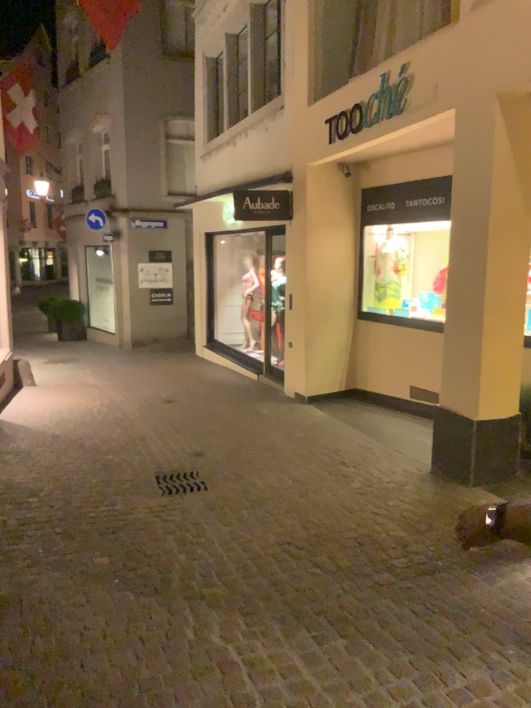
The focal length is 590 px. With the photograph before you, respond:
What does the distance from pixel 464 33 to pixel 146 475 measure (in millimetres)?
4006

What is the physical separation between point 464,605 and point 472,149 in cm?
293

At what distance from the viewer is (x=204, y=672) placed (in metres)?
2.36

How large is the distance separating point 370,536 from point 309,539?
364 mm

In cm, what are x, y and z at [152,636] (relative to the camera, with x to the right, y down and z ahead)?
(-49, 126, 258)

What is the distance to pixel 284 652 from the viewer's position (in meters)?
2.49

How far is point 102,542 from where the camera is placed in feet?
11.5

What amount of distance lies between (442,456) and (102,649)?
291cm

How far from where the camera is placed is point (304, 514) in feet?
12.8

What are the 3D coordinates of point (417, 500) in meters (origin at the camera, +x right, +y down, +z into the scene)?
(1.05, 1.06, 4.07)

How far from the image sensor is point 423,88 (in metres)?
4.52

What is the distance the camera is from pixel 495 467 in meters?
4.32

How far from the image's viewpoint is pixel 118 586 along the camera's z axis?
9.83 feet

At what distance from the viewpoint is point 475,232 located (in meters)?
4.11

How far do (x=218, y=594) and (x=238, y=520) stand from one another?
0.92m

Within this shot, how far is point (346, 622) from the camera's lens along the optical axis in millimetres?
2693

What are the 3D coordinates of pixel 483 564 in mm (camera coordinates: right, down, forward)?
(1167, 1158, 3156)

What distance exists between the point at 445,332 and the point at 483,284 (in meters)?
0.55
